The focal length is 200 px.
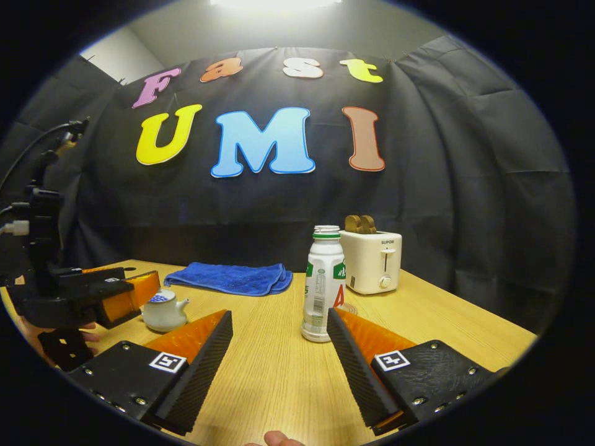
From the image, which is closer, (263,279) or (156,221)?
(263,279)

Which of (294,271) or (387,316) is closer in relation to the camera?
(387,316)

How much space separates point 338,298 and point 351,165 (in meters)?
0.550

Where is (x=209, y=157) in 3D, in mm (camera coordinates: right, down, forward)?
(-301, -265, 606)

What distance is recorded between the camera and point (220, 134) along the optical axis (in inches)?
23.83

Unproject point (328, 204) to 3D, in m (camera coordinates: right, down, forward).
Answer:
(0.103, -0.071, 0.649)

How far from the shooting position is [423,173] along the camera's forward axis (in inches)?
26.47

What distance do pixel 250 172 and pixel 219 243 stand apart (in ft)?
0.964

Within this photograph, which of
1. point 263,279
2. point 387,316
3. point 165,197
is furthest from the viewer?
point 165,197

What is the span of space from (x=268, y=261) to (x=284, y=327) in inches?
14.15

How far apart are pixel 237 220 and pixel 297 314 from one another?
39.9 cm

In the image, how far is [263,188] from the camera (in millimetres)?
617

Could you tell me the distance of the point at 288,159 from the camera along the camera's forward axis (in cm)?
61.8

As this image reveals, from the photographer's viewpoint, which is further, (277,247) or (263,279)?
(277,247)

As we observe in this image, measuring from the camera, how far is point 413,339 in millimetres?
225

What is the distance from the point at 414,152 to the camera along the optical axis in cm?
67.8

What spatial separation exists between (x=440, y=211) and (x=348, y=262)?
1.644 feet

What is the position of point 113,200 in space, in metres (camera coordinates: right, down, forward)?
(-0.821, -0.126, 0.591)

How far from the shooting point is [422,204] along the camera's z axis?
672mm

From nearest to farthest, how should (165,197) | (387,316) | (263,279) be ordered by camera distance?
(387,316), (263,279), (165,197)

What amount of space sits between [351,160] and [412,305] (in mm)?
551

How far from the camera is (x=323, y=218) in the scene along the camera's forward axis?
0.649 m

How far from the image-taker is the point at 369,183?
2.199 feet
